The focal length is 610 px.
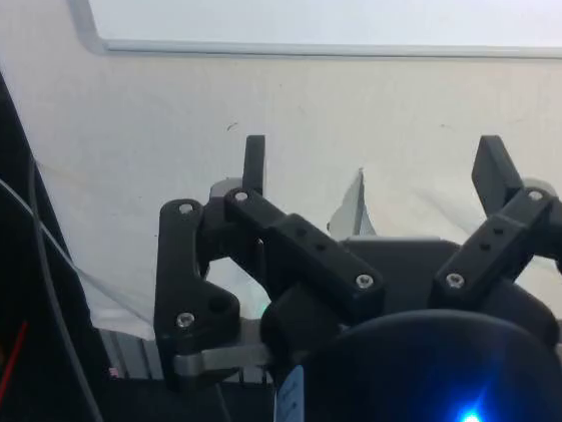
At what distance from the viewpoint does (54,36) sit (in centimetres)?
59.7

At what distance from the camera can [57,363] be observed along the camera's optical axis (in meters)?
1.161

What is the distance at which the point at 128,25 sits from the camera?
0.583 metres

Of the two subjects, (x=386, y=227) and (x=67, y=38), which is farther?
(x=386, y=227)

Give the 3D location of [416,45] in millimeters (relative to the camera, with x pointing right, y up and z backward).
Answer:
(130, 159, -591)

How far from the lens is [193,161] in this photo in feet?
2.354

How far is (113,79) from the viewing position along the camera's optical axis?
637 millimetres

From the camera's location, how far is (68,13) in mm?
581

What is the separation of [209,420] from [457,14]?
0.867 metres

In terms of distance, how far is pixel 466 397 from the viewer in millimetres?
102

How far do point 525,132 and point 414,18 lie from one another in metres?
0.193

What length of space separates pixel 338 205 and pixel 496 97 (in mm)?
225

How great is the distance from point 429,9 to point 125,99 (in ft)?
1.053

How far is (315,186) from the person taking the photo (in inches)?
28.95

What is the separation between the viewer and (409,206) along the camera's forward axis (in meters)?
0.745

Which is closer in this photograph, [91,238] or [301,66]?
[301,66]

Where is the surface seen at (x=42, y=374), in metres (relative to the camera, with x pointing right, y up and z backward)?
(-0.446, -0.306, -1.152)

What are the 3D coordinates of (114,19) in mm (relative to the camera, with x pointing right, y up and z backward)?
(-154, 177, -579)

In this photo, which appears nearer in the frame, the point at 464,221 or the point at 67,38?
the point at 67,38

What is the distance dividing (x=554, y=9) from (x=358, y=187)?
0.281 meters
